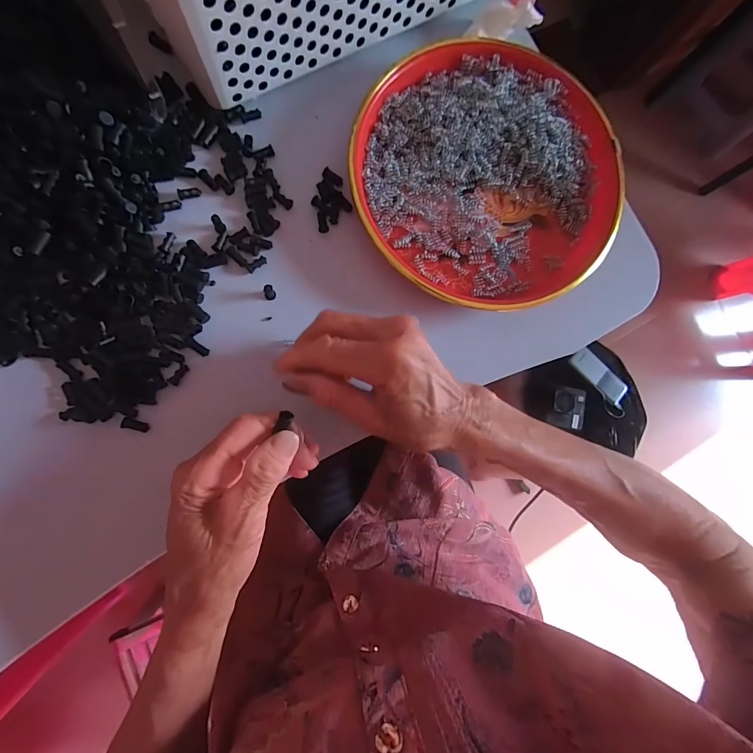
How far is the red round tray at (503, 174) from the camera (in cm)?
30.2
